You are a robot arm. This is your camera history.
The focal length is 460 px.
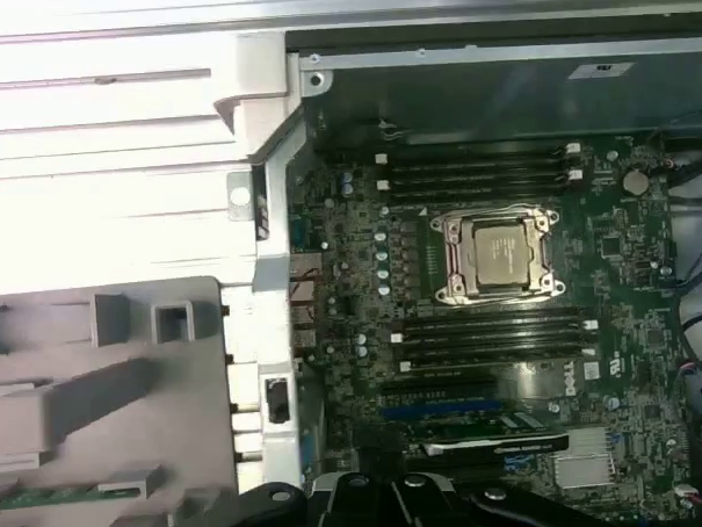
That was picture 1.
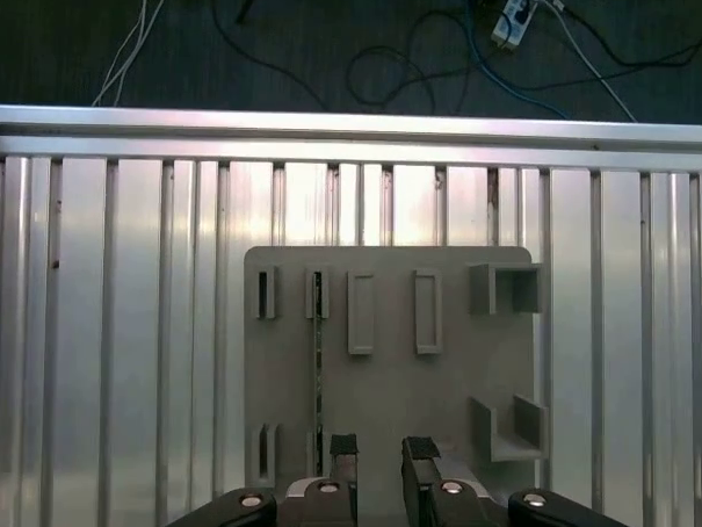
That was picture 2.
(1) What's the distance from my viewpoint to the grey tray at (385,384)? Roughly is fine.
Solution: 13 inches
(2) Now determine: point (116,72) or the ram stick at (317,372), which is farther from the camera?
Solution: Point (116,72)
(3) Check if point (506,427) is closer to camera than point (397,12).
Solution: Yes
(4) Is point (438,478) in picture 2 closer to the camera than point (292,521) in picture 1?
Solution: No
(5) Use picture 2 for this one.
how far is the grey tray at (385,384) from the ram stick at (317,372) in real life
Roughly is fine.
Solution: 2 inches
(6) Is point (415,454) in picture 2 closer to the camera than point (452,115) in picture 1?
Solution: Yes
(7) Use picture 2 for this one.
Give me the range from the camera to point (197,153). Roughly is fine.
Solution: 13 inches
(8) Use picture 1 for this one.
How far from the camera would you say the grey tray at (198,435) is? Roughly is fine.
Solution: 14 inches
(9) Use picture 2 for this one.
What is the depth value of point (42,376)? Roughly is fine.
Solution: 13 inches
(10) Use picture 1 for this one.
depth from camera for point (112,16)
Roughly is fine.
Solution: 15 inches
